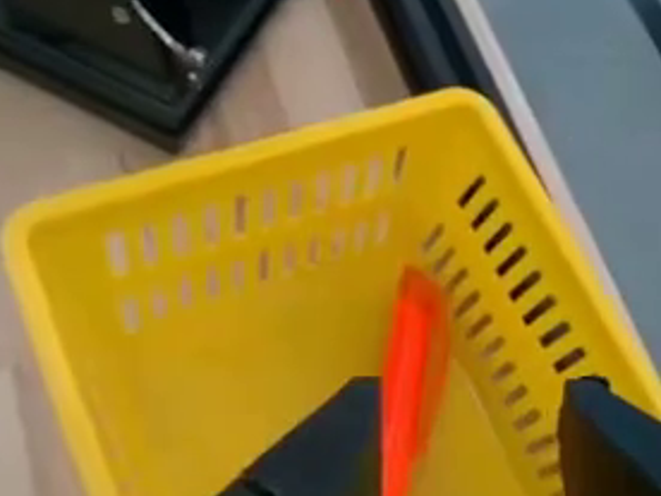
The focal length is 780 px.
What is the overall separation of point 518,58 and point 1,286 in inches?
53.23

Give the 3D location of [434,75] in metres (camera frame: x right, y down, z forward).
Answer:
(0.034, -0.054, 0.247)

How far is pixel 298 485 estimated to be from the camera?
0.072 metres

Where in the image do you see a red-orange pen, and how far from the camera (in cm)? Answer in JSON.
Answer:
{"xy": [401, 437], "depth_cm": 19.2}

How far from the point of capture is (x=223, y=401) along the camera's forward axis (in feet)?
0.659

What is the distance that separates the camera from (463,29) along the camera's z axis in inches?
9.98

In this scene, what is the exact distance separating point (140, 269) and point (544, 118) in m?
1.300

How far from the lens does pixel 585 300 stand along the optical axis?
17.4cm

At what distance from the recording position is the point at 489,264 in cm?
19.7

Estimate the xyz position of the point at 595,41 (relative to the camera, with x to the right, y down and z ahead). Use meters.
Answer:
(0.520, -0.403, 1.494)

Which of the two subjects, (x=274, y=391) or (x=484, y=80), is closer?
(x=274, y=391)

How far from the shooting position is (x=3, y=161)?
225 millimetres

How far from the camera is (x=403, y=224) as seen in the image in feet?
0.697

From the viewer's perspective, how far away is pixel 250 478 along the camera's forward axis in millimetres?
74

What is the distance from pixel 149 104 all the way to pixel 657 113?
140.0 centimetres

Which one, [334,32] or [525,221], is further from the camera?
[334,32]

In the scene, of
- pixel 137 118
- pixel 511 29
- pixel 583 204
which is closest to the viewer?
pixel 137 118
